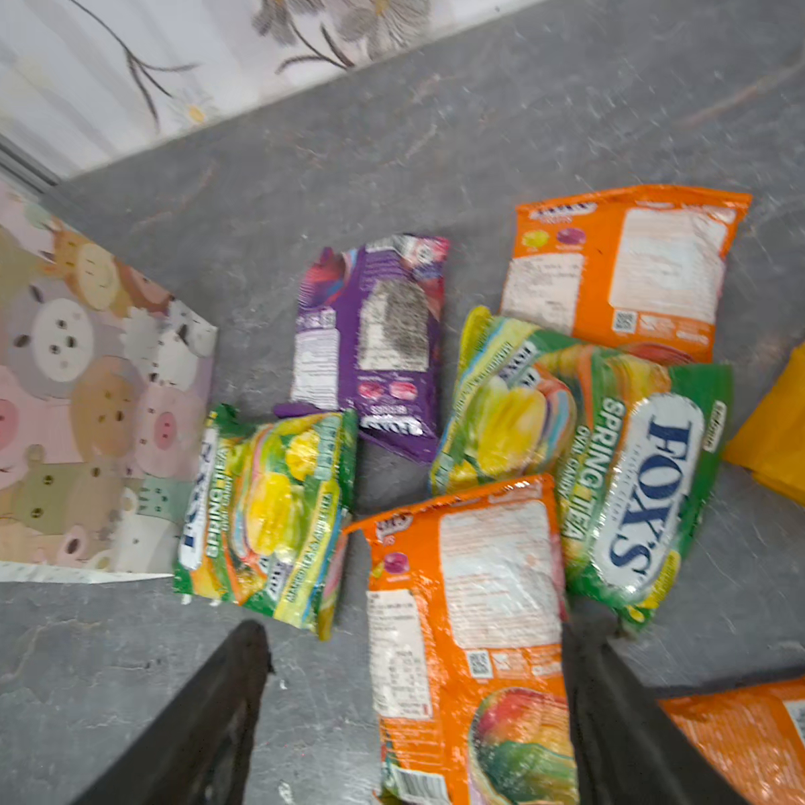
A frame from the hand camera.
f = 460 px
[request] Which word, left or right, makes 'the orange glossy packet at (778, 733) is not to the ___ of the gripper' false from the camera's view?
[reply] right
[request] Sliding the purple glossy packet at (371, 294) straight sideways in the image until it meets the orange glossy packet at (778, 733), which direction would it travel: left or right?
[reply] right
[request] With focus locked on the purple glossy packet at (371, 294), does the orange glossy packet at (778, 733) sit behind the focus or in front of the focus?
[reply] in front of the focus
